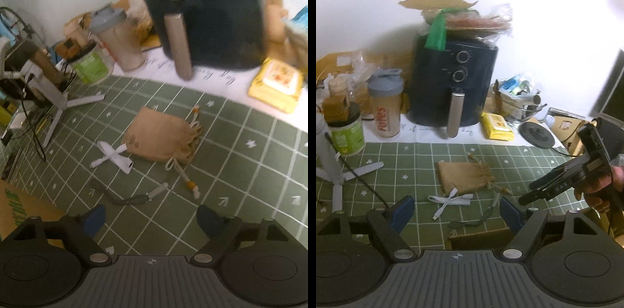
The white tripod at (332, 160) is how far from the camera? About 285mm
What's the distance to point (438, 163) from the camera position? About 477mm
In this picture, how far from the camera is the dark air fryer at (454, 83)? About 476mm
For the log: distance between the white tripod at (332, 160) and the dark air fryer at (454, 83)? About 359mm
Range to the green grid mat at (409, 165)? About 455mm
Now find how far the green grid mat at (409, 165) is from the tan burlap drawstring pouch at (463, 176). About 141mm
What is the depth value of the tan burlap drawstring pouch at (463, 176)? About 460mm
